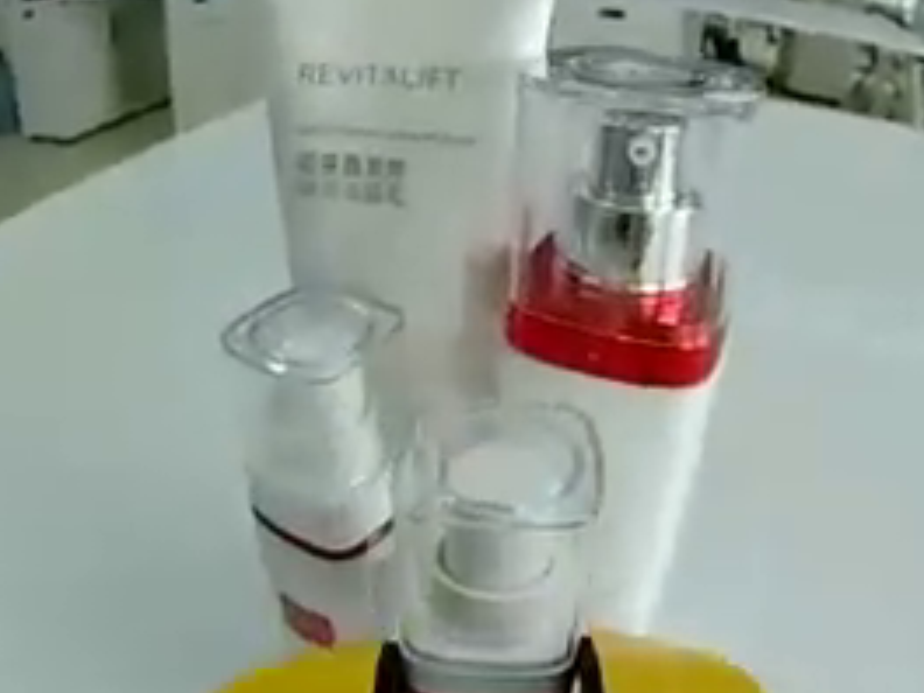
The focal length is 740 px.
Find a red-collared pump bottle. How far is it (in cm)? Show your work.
Position in the image: (614, 330)
Opposite edges: (510, 324), (721, 352)
Span in the image = sqrt((721 - 510)^2 + (352 - 324)^2) = 213 px
True span: about 3.5 cm
Depth = focal length * true span / span in the image = 740 * 3.5 / 213 = 12.2 cm
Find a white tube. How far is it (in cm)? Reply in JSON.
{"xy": [404, 33], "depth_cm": 12.2}
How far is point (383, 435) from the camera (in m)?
0.139
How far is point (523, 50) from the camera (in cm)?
11.8
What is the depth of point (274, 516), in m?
0.137
